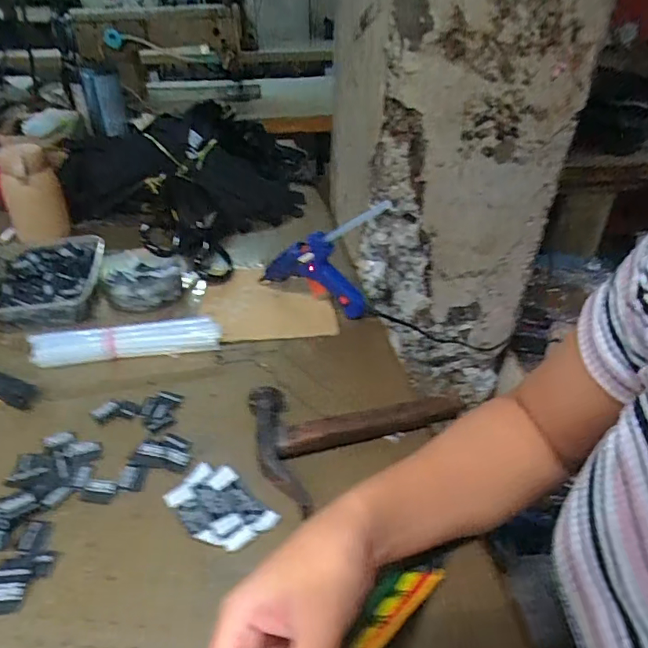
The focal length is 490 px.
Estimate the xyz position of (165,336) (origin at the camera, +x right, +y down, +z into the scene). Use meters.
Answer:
(-0.169, 0.014, 0.525)

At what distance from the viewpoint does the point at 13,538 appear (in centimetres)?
35.4

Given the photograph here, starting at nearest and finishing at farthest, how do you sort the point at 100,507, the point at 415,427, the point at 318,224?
1. the point at 100,507
2. the point at 415,427
3. the point at 318,224

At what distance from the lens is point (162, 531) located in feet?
1.182

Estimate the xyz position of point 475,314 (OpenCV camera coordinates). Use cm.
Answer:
(20.1, -1.2, 65.5)

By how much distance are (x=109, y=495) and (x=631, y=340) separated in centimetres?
37.7

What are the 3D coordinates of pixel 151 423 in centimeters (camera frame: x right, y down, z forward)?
(-15.6, 9.0, 44.4)

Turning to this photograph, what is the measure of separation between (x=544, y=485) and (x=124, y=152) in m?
0.794

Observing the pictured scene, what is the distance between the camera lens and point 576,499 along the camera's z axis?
0.880ft

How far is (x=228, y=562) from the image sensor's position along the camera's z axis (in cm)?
34.5

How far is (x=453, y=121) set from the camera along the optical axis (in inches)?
19.82

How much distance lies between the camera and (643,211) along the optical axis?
1.118 meters

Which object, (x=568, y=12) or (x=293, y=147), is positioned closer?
(x=568, y=12)

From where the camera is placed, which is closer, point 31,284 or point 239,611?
point 239,611

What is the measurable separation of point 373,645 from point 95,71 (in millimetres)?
1167

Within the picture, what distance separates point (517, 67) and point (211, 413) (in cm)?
44.8

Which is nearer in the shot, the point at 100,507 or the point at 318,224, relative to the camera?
the point at 100,507

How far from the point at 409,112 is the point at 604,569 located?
16.62 inches

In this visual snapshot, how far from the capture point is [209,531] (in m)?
0.351

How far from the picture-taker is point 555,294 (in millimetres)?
855

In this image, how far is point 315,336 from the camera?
558mm

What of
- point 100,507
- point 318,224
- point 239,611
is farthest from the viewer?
point 318,224

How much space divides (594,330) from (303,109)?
5.426ft
